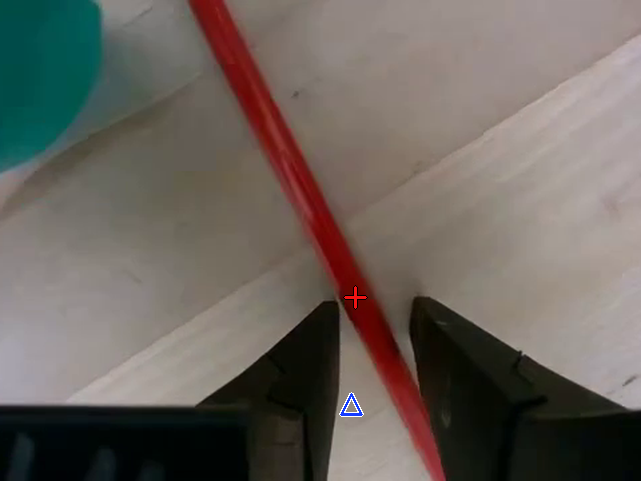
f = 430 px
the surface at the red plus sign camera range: 9 cm
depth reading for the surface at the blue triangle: 10 cm
